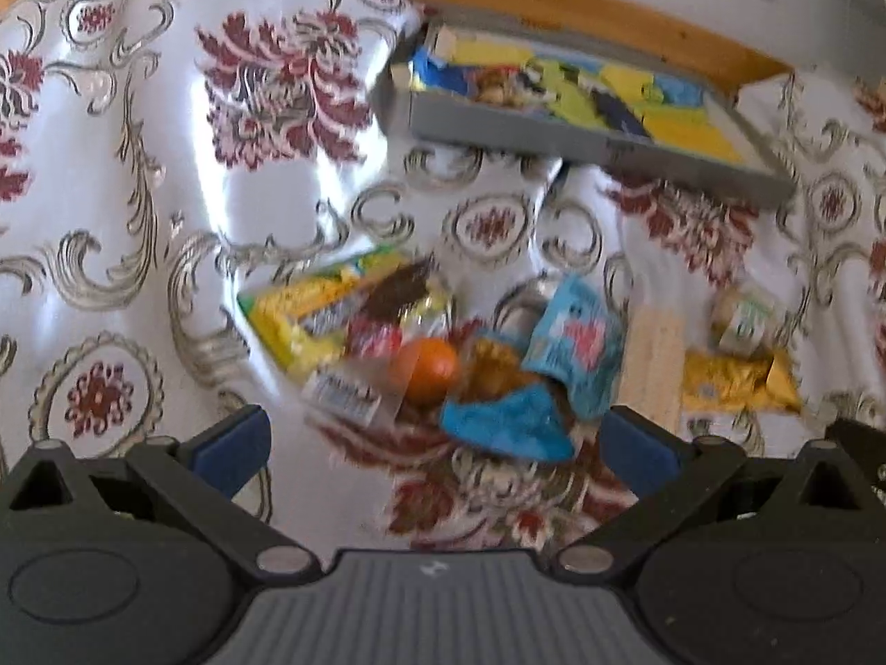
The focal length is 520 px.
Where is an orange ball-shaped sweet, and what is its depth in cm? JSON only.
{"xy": [425, 367], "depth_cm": 25.0}
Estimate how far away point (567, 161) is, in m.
0.398
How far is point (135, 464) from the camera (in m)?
0.077
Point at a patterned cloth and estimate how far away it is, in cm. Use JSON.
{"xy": [83, 164], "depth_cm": 26.5}
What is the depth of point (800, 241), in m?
0.371
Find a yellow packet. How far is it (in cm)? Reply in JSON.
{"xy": [299, 309], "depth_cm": 25.7}
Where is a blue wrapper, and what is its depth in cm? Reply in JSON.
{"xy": [504, 420], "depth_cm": 23.5}
